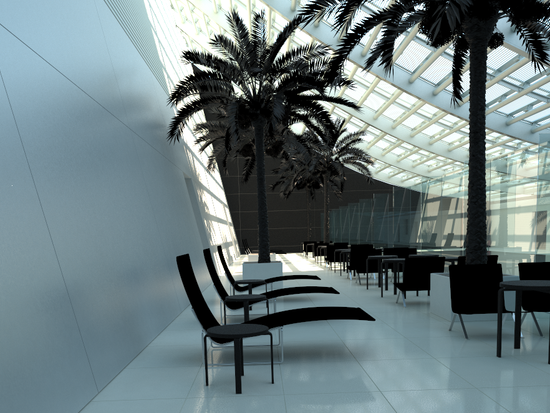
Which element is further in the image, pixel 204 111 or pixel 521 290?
pixel 204 111

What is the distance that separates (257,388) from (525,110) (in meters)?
17.3

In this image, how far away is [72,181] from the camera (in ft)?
18.6

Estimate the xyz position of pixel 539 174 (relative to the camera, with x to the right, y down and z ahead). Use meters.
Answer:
(3.75, -0.44, 7.93)

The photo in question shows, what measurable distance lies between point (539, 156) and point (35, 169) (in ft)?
21.6

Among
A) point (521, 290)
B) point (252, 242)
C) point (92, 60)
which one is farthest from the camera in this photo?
point (252, 242)

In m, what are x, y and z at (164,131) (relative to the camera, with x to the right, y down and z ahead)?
(-2.81, -1.87, 14.45)

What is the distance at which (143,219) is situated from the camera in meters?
8.64

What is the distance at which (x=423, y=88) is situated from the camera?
20335 millimetres

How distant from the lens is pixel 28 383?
136 inches

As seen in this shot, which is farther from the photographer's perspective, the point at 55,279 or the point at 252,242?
the point at 252,242

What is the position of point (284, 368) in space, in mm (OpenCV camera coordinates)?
(91, 1618, 5301)

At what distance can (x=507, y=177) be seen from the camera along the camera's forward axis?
10.0m

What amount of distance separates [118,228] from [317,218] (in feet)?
106

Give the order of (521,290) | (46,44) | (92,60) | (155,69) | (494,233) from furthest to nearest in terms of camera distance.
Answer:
(155,69) → (494,233) → (92,60) → (46,44) → (521,290)

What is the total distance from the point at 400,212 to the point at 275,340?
34.3 ft

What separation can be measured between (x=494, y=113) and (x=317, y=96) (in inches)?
361

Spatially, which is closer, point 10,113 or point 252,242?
point 10,113

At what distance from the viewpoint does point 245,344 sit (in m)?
6.59

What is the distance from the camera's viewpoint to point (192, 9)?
97.1 feet

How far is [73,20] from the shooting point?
787 cm

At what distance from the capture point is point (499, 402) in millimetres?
4041

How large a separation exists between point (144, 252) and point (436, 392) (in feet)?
16.5
